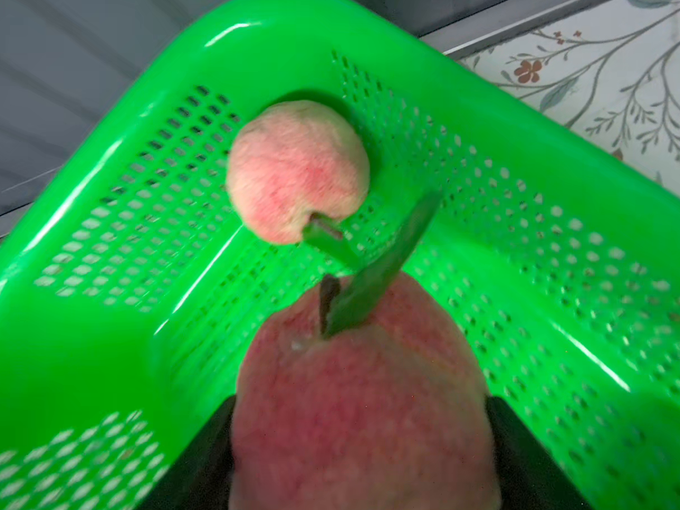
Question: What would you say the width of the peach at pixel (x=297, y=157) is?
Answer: roughly 6.8 cm

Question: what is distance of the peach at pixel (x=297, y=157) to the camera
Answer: roughly 16.8 cm

